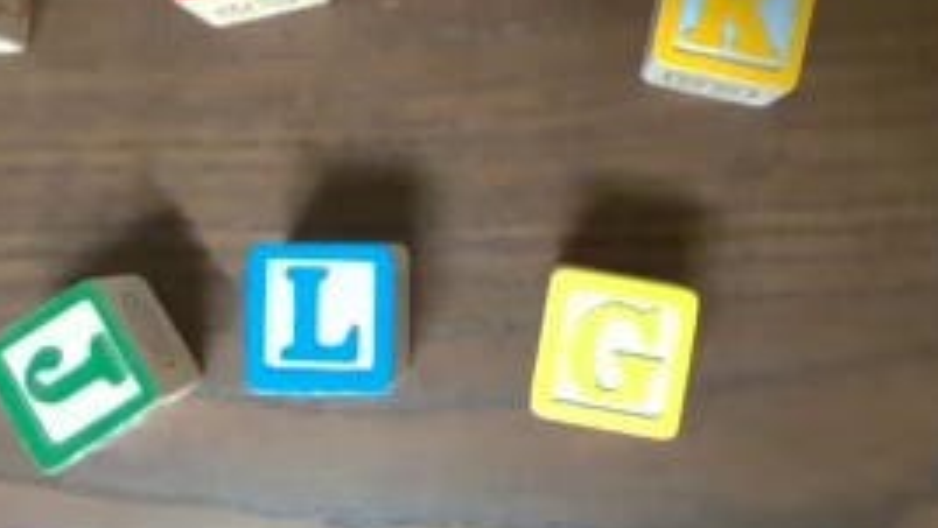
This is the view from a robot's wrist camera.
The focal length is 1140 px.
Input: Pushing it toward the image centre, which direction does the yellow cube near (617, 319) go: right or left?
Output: left
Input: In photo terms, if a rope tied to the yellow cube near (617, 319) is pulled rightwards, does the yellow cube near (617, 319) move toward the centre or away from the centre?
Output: away from the centre
